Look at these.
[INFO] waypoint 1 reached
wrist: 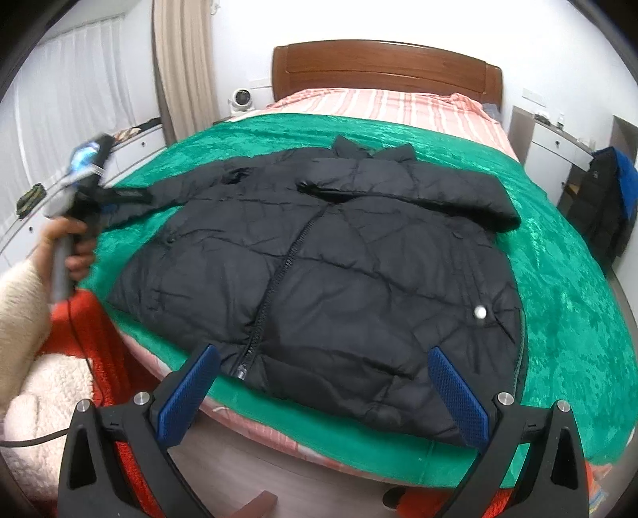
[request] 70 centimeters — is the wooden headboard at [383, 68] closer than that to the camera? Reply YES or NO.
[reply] NO.
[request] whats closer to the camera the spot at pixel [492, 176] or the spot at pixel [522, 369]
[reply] The spot at pixel [522, 369].
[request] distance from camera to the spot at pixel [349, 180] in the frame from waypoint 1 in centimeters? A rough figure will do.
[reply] Roughly 36 centimeters.
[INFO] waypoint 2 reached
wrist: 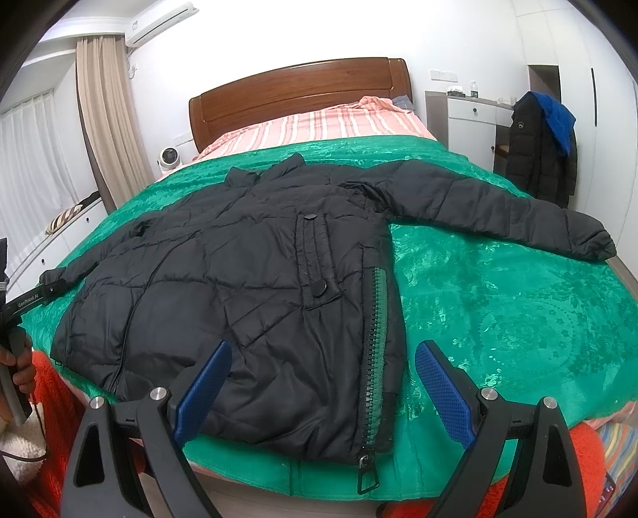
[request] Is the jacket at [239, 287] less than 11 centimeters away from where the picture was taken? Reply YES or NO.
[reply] NO.
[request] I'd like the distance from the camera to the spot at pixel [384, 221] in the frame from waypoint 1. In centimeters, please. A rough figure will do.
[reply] Roughly 28 centimeters.
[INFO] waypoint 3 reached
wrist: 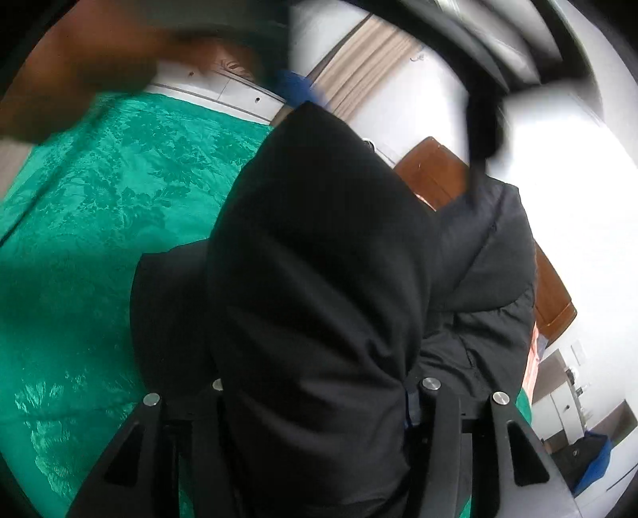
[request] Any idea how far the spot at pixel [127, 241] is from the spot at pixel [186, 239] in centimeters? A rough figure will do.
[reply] Roughly 6 centimeters.
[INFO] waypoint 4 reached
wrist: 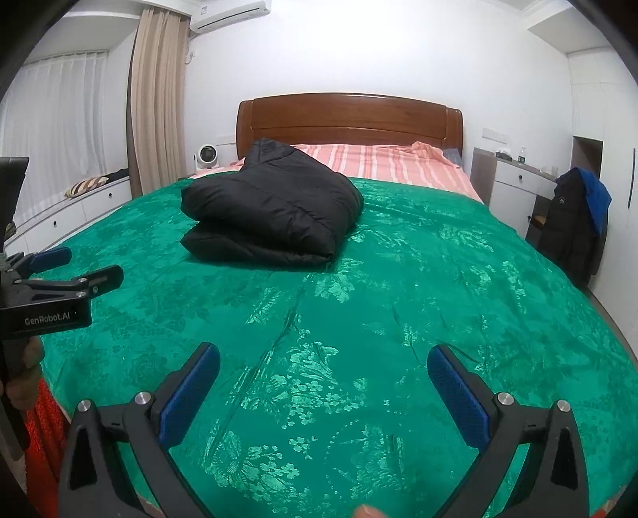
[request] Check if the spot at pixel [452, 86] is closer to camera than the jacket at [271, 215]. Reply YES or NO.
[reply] NO.
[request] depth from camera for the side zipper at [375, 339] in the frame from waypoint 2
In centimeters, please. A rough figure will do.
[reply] Roughly 15 centimeters.
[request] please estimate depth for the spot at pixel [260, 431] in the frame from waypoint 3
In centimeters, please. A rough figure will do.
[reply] Roughly 5 centimeters.
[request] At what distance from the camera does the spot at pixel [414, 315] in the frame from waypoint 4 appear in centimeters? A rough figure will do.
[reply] Roughly 28 centimeters.
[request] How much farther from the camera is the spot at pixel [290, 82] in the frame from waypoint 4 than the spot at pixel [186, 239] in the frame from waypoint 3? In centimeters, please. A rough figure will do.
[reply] 142 centimeters.
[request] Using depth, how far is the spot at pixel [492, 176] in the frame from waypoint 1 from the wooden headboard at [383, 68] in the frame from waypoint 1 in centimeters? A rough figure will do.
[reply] Roughly 171 centimeters.
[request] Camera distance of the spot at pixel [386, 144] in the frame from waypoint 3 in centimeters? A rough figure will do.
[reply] Roughly 203 centimeters.
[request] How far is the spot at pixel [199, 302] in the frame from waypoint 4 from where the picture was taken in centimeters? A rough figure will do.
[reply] Roughly 29 centimeters.
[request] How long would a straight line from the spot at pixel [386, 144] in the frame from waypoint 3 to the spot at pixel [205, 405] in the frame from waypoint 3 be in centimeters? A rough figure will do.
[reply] Roughly 243 centimeters.
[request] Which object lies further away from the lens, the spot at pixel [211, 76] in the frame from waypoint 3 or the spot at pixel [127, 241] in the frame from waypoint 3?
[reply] The spot at pixel [211, 76] in the frame from waypoint 3.
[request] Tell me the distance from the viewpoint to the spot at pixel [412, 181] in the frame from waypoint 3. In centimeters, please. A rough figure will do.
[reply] Roughly 182 centimeters.
